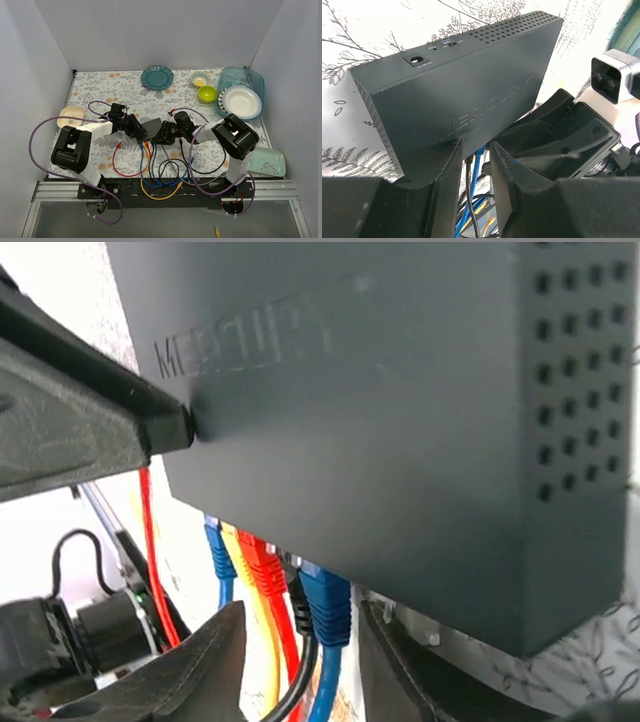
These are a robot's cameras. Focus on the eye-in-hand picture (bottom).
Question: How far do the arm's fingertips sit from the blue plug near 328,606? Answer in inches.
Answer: 0.4 in in a straight line.

